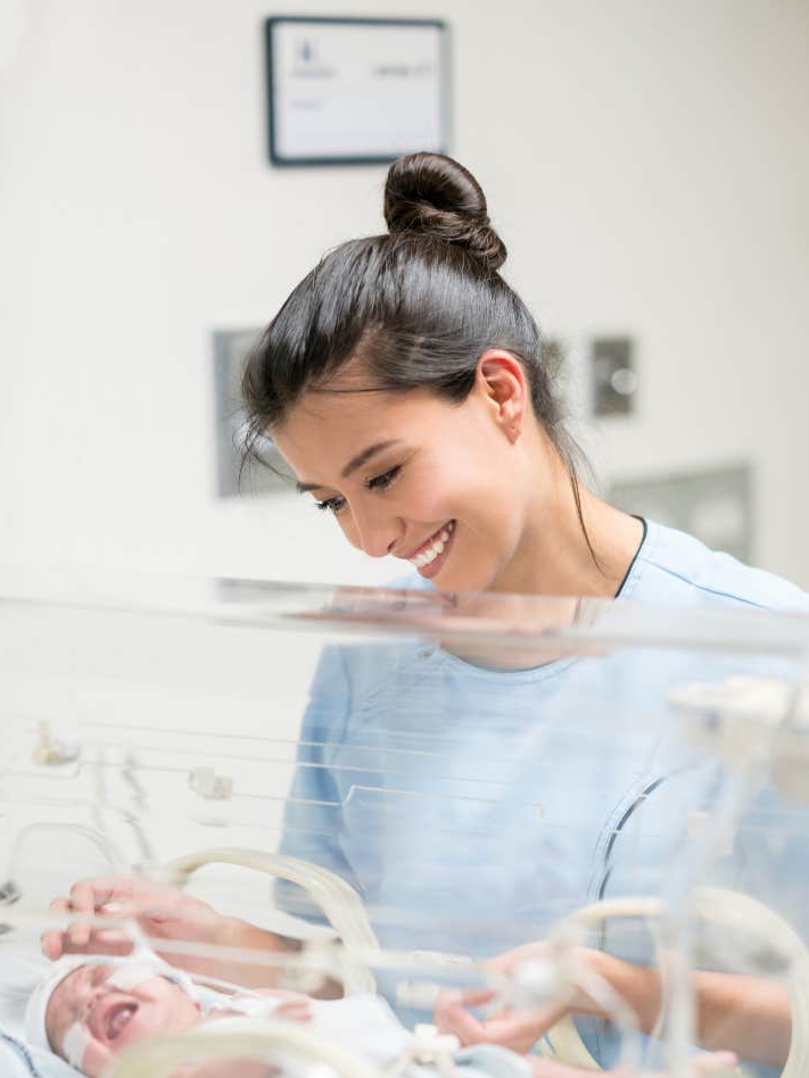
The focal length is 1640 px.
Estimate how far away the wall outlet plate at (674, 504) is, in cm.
316.0
